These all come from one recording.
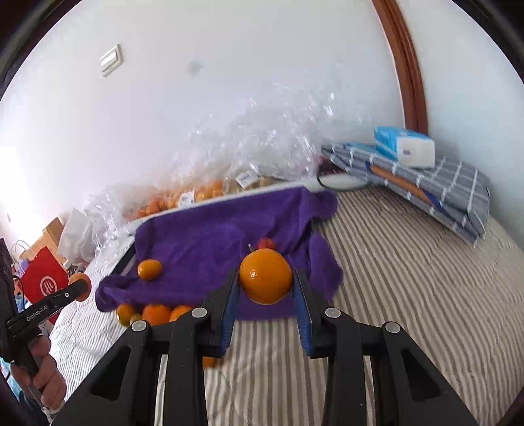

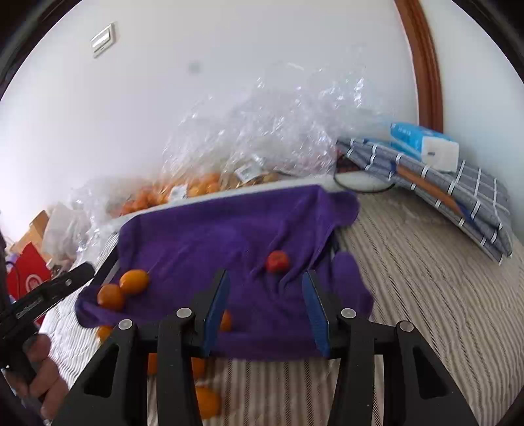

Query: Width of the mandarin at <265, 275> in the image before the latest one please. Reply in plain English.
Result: About 3.0 cm across.
